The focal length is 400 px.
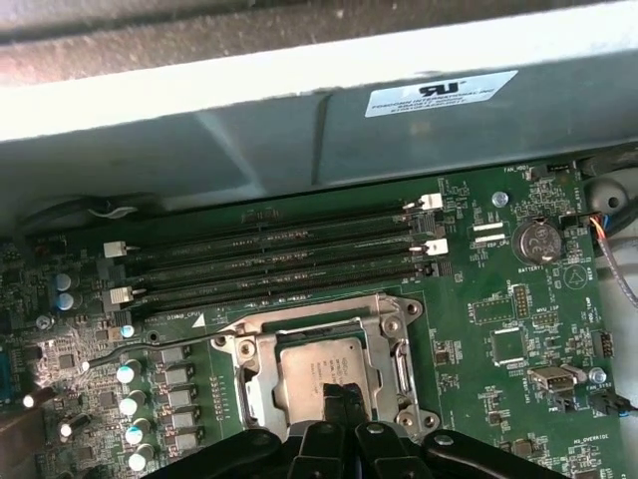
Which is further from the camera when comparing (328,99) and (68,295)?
(68,295)

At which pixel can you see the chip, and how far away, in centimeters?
(310, 360), 18.3 centimeters

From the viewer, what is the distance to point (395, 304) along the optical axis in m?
0.188

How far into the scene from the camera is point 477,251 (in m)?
0.195

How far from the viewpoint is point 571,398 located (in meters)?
0.185

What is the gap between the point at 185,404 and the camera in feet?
0.607

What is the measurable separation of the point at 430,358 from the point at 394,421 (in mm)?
34

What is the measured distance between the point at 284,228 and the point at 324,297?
0.039 m

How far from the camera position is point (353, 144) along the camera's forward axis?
0.119 meters

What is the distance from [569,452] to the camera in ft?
0.639

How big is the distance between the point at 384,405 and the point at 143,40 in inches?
7.08

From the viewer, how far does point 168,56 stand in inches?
1.69

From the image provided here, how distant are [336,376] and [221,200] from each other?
0.327ft

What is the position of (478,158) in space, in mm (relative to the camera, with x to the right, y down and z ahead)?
(74, -40, 181)

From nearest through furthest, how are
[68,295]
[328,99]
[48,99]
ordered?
[48,99] → [328,99] → [68,295]

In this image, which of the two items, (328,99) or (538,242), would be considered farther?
(538,242)

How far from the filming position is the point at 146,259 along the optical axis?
0.186m

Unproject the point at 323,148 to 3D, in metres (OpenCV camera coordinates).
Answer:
(0.001, -0.029, 0.118)
